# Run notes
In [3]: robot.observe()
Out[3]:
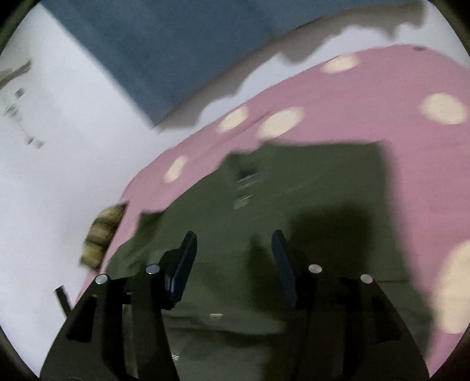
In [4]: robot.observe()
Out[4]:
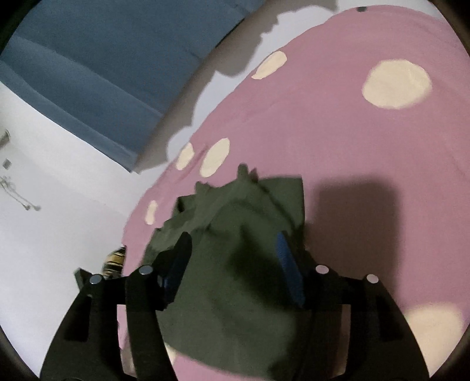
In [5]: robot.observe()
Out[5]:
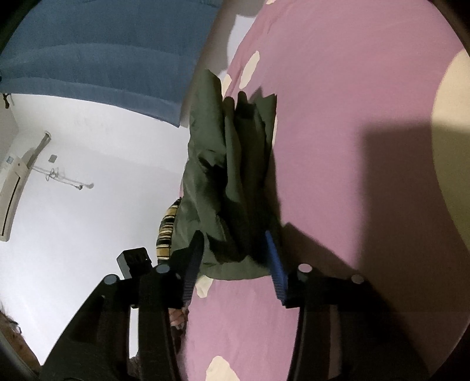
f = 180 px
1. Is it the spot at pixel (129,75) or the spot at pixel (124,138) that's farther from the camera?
The spot at pixel (124,138)
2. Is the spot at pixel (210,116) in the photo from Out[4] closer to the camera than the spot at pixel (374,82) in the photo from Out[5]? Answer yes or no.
No
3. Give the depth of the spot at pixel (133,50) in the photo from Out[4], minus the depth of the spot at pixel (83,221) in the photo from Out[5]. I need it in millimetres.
-616 mm
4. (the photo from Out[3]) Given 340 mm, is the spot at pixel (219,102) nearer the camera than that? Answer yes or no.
No
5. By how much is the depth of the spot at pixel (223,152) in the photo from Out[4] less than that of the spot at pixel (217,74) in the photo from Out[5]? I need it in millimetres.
298 mm
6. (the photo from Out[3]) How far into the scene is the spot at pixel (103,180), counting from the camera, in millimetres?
1074 mm
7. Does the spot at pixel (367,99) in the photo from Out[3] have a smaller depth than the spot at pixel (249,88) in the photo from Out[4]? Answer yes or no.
Yes
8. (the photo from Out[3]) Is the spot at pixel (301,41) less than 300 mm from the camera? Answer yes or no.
No
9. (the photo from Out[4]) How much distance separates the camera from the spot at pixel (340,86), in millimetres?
189 mm
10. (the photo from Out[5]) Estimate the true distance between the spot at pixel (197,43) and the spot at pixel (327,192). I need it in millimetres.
680 mm
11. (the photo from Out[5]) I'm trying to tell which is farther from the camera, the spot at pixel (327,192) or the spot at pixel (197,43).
The spot at pixel (197,43)
